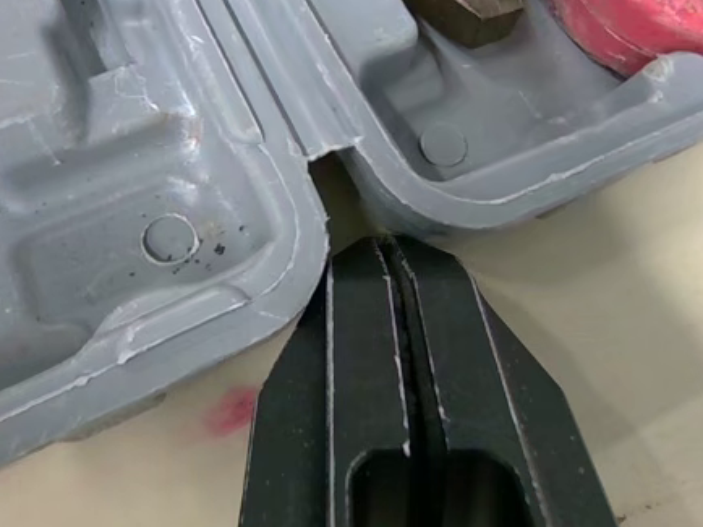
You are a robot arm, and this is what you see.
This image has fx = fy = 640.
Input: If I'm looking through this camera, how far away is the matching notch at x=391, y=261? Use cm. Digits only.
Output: 9.2
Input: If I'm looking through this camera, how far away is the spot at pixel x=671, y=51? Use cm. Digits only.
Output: 10.3
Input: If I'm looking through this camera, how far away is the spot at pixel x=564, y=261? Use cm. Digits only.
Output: 10.8
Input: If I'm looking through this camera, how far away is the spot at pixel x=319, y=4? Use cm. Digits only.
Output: 9.6
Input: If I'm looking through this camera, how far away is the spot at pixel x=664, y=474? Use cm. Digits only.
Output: 10.1
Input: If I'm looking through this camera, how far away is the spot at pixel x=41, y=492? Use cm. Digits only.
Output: 8.5
